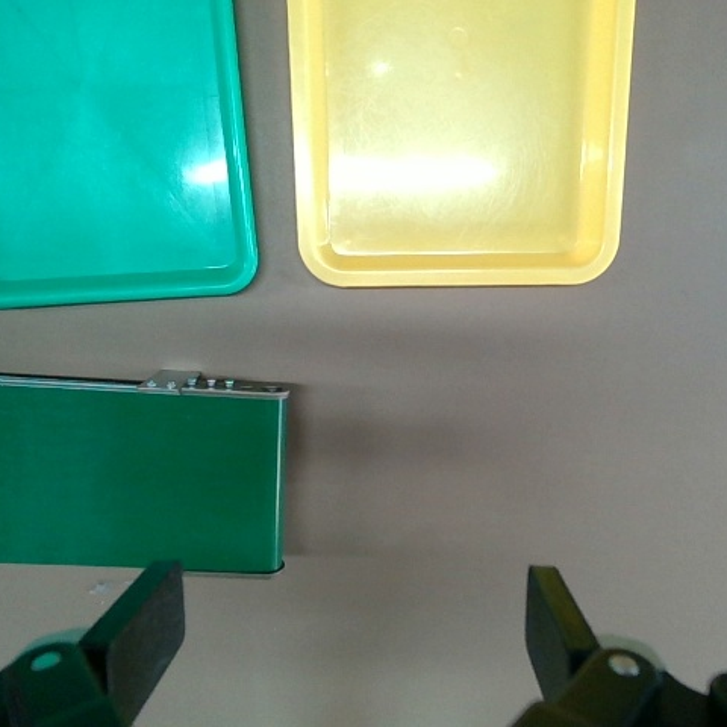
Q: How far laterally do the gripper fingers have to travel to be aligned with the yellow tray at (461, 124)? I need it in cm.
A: Right by 7 cm
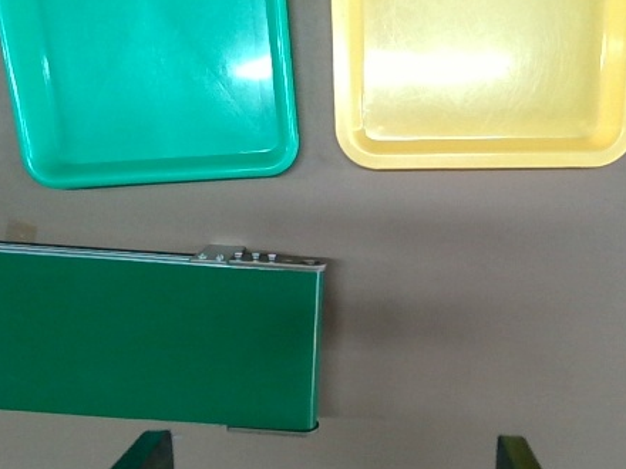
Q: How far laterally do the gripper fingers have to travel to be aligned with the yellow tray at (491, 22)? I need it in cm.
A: Right by 12 cm
